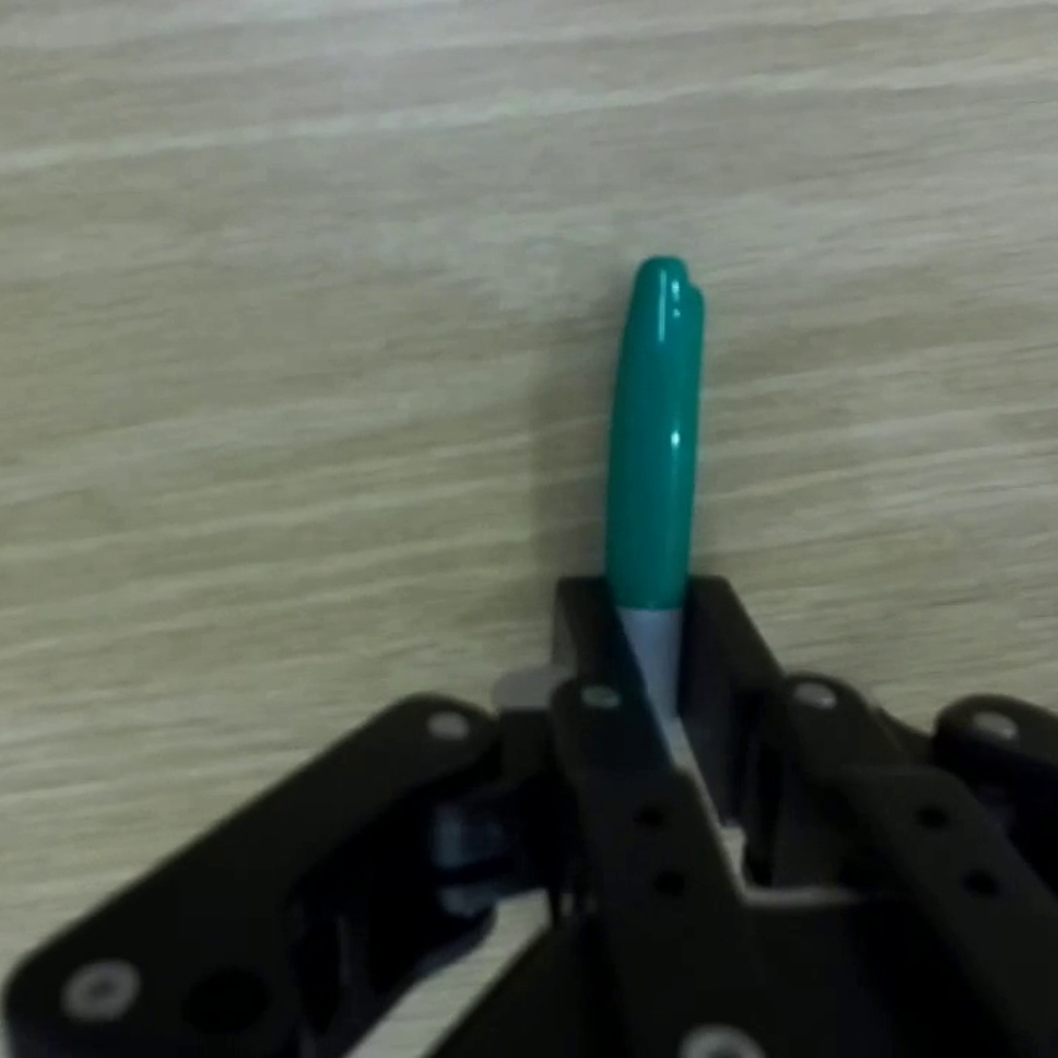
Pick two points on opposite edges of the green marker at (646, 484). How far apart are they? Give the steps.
True size ≈ 1.2 cm
Edges: (608, 483), (693, 487)
Apparent size = sqrt((693 - 608)^2 + (487 - 483)^2) = 85 px
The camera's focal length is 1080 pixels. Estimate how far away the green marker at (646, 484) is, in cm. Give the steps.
Depth = focal length * true size / apparent size = 1080 * 1.2 / 85 = 15.2 cm
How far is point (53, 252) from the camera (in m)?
0.161
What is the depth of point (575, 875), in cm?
9.8
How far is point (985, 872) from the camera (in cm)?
9.0
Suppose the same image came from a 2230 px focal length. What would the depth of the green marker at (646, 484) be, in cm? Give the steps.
Depth = focal length * true size / apparent size = 2230 * 1.2 / 85 = 31.5 cm
